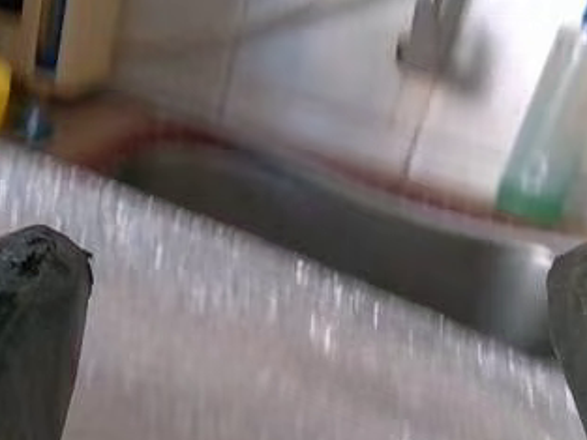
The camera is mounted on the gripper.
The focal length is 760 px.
[request] Of pixel (436, 156) and pixel (158, 360), which sits deeper in the scene?
[reply] Pixel (436, 156), by depth.
[request] So how far is pixel (126, 270) from pixel (287, 126)? Answer in inches.
[reply] approx 18.4 inches
[request] how far away is pixel (548, 227) from the camera in this shot
Answer in inches.
[reply] It's roughly 27.3 inches from the lens.
[request] camera to pixel (436, 246) distance pls
Answer in inches.
[reply] 26.4 inches, roughly.
[request] Can you tell me whether pixel (126, 270) or pixel (287, 126) is closer to the camera?
[reply] Pixel (126, 270) is nearer the lens.
[request] Can you tell how far pixel (559, 208) is from the camera? Answer in inches.
[reply] Looks like 27.6 inches.
